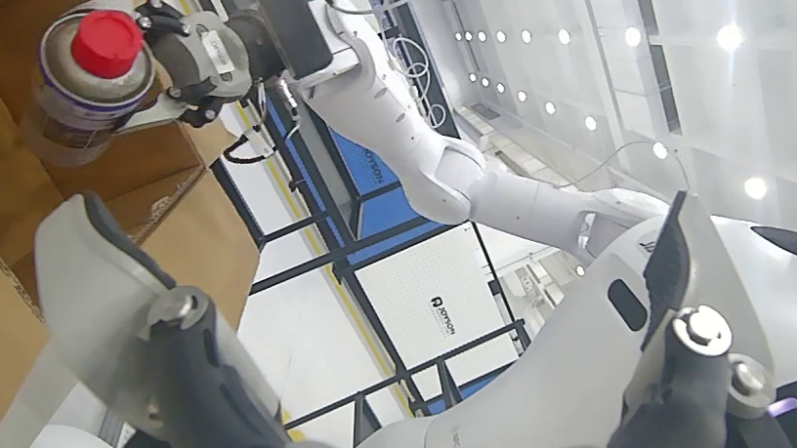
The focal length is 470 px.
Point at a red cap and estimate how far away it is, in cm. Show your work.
Position in the image: (107, 41)
Edge pixels: (91, 73), (122, 12)
Span in the image = √((122 - 91)² + (73 - 12)²) = 68 px
Actual span ≈ 4.3 cm
Distance from the camera = focal length · actual span / span in the image = 470 · 4.3 / 68 = 29.7 cm
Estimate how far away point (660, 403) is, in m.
0.07
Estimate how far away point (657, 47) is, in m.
5.77
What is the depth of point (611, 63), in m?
6.38
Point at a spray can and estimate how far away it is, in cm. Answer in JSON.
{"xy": [95, 77], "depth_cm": 28.6}
